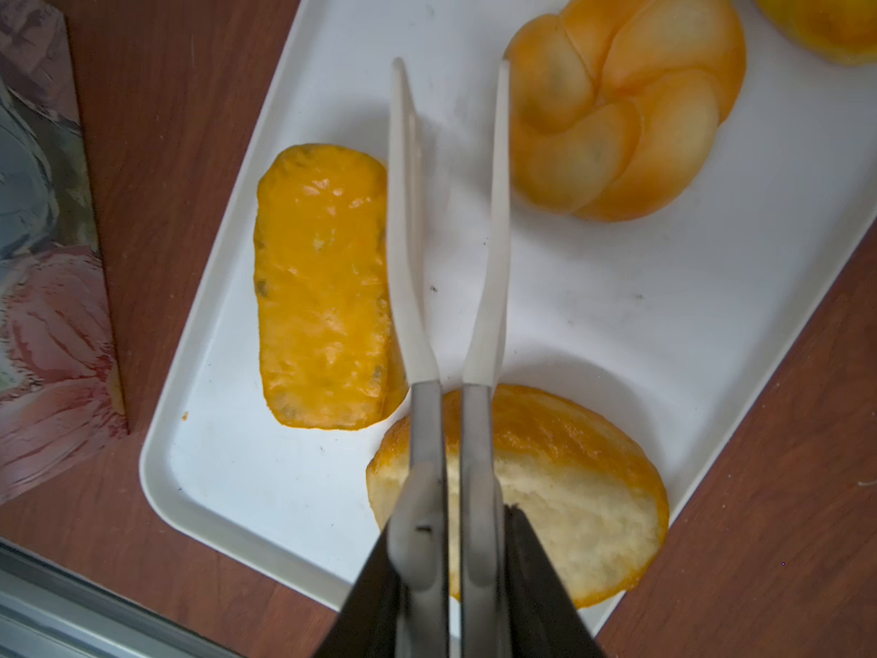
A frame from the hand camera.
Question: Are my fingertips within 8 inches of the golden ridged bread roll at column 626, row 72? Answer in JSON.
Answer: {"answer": true}

